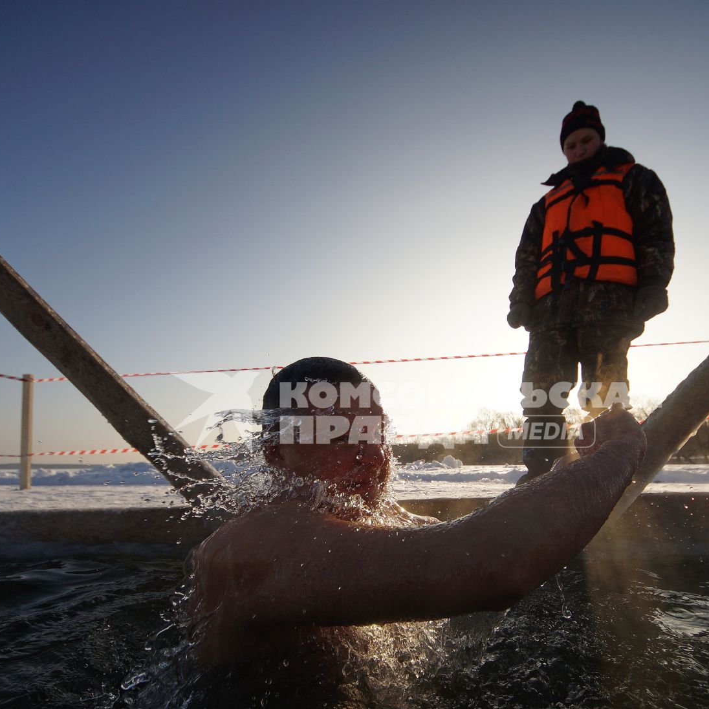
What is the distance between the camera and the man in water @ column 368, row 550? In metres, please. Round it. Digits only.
1.2
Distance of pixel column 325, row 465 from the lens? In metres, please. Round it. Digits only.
1.4
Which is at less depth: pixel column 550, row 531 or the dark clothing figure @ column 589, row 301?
pixel column 550, row 531
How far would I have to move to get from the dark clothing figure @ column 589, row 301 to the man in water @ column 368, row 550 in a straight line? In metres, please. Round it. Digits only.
1.9
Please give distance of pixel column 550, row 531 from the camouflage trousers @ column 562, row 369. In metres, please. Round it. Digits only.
1.8
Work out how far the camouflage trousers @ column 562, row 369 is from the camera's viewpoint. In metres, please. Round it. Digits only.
2.9
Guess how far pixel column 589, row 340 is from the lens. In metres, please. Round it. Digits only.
2.8
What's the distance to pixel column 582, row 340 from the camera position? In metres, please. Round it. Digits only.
2.8
